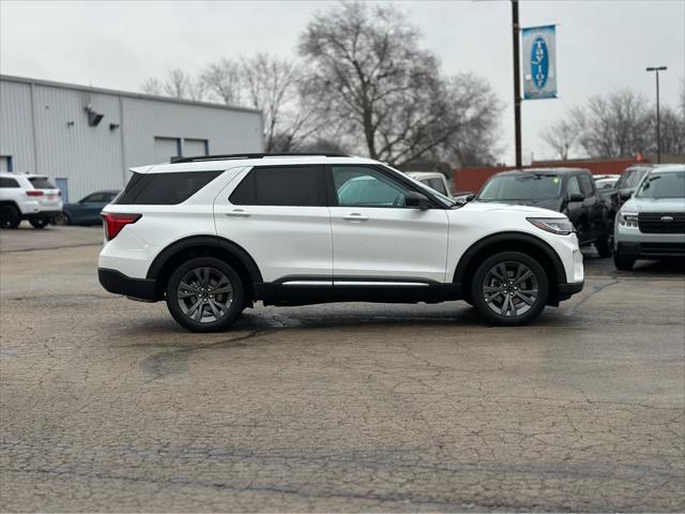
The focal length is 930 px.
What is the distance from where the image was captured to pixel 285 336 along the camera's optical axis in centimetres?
934

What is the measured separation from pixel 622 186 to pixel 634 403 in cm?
1735

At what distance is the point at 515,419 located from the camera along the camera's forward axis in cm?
614

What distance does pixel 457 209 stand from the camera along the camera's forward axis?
9.58m

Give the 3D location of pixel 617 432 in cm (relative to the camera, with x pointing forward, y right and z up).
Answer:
(586, 173, -110)

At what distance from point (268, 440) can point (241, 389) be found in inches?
54.5

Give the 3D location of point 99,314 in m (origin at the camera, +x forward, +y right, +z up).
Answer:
(11.02, -2.89, -0.68)

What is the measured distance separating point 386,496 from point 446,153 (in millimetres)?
64075

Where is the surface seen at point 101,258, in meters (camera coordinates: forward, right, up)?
(9.52, -2.47, -0.02)

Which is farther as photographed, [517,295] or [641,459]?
[517,295]

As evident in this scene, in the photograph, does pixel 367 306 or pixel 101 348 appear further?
pixel 367 306

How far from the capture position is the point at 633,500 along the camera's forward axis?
184 inches

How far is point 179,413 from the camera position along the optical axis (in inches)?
249

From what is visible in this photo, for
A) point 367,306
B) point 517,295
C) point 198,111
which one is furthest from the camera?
point 198,111

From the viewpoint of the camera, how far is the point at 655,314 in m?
10.5

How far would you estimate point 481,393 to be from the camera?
6.85 metres

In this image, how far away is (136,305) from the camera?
462 inches

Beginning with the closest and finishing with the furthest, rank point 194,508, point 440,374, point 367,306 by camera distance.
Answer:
point 194,508 < point 440,374 < point 367,306

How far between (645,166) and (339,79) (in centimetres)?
4462

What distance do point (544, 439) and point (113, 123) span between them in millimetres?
39187

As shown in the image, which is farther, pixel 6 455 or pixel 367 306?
pixel 367 306

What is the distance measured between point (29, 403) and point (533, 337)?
4.74 meters

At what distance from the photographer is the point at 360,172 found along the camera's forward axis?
9.61m
